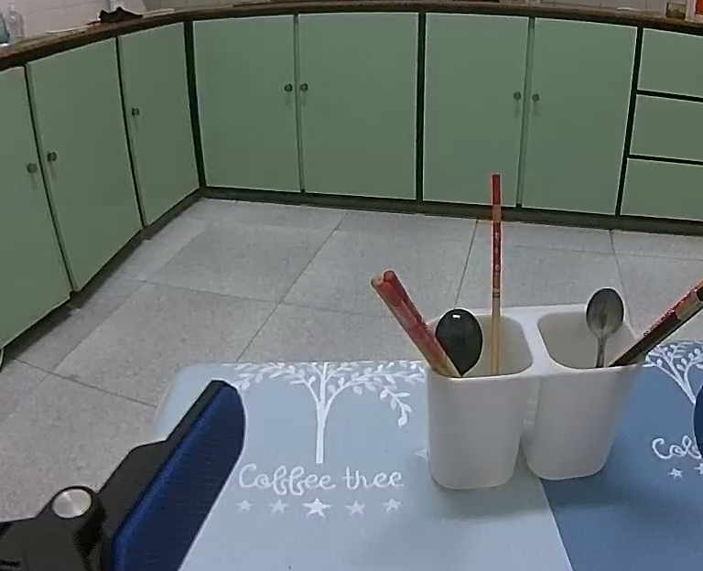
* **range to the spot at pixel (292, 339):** 1456 millimeters
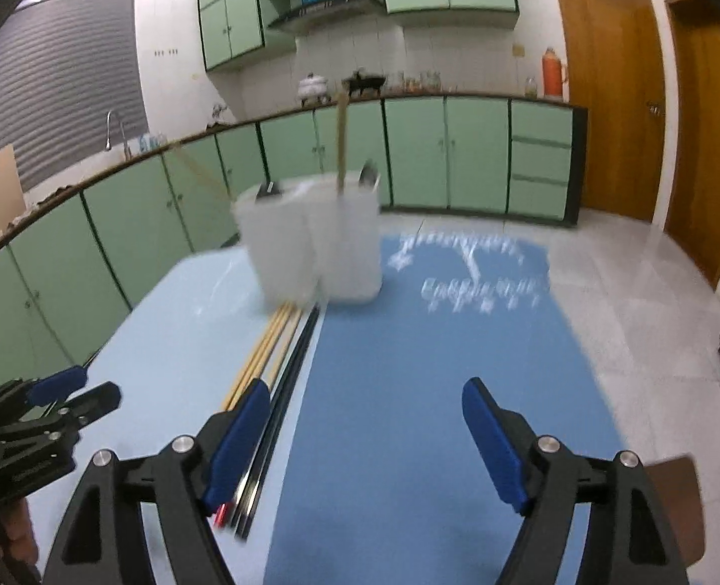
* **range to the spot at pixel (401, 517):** 145 millimeters
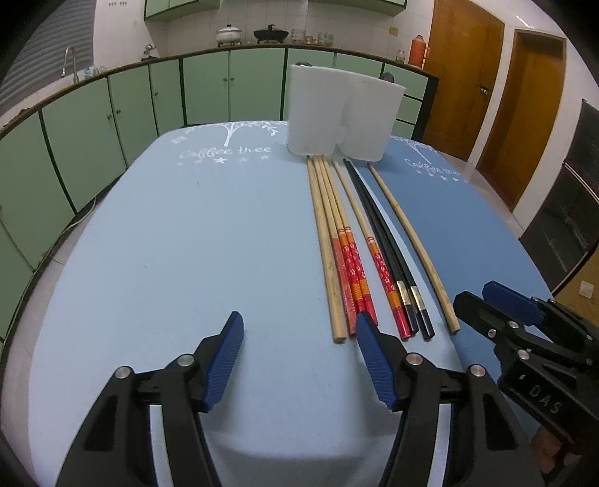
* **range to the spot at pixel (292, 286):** 151 millimeters
